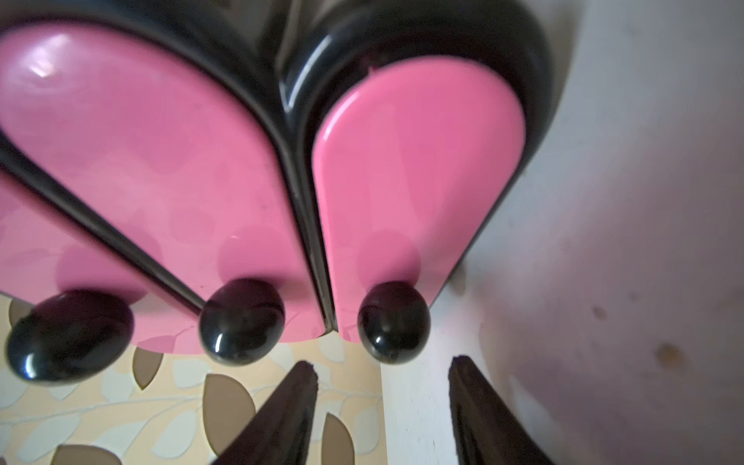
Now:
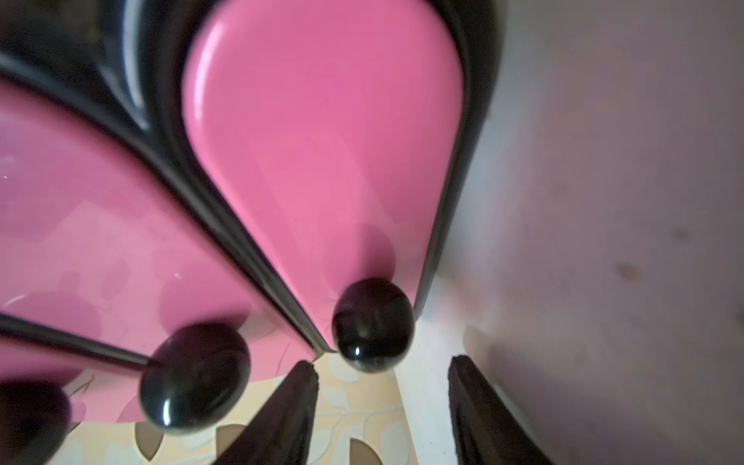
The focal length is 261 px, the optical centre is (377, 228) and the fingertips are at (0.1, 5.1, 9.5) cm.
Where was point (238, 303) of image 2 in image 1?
[287, 268]
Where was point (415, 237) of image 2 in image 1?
[443, 258]
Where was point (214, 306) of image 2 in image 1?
[268, 266]
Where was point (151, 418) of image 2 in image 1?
[205, 345]
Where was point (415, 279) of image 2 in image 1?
[435, 291]
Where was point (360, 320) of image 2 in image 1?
[384, 316]
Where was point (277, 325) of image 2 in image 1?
[307, 293]
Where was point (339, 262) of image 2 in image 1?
[374, 263]
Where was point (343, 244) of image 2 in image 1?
[382, 249]
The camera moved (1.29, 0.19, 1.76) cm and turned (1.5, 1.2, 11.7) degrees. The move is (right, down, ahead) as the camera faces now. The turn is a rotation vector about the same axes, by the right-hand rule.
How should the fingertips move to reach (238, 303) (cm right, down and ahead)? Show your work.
In image 1: (287, 268)
Lens distortion: small
With the camera's turn undone = (287, 268) rotated by (-1.5, -1.2, -11.7) degrees = (291, 294)
Disparity in x = 291 − 238 = 53 px
Pixels from centre = 291 − 377 = -86 px
Depth = (focal length × move right − pixels from centre × move ahead) ÷ disparity = (261 × 1.29 − (-86) × 1.76) ÷ 53 = (336.69 − (-151.36)) ÷ 53 = 488.05 ÷ 53 = 9.2 cm
Right of the camera = (x − centre x) × depth ÷ focal length = (238 − 377) × 9.2 ÷ 261 = -4.9 cm
Down from the camera = (y − centre y) × depth ÷ focal length = (303 − 228) × 9.2 ÷ 261 = 2.6 cm
Offset = (right, down, depth) − fingertips = (-4.9, 2.6, 9.2) − (0.1, 5.1, 9.5) = (-5.0, -2.5, -0.3) cm
Is that point where the fingertips would close? no
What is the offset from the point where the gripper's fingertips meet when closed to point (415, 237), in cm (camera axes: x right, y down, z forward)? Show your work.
In image 1: (443, 258)
Lens distortion: small
With the camera's turn undone = (443, 258) rotated by (-1.5, -1.2, -11.7) degrees = (443, 251)
Disparity in x = 443 − 415 = 28 px
Pixels from centre = 443 − 377 = 66 px
Depth = (focal length × move right − pixels from centre × move ahead) ÷ disparity = (261 × 1.29 − 66 × 1.76) ÷ 28 = (336.69 − 116.16) ÷ 28 = 220.53 ÷ 28 = 7.9 cm
Right of the camera = (x − centre x) × depth ÷ focal length = (415 − 377) × 7.9 ÷ 261 = 1.2 cm
Down from the camera = (y − centre y) × depth ÷ focal length = (237 − 228) × 7.9 ÷ 261 = 0.3 cm
Offset = (right, down, depth) − fingertips = (1.2, 0.3, 7.9) − (0.1, 5.1, 9.5) = (1.1, -4.8, -1.6) cm
Is that point where the fingertips would close? no
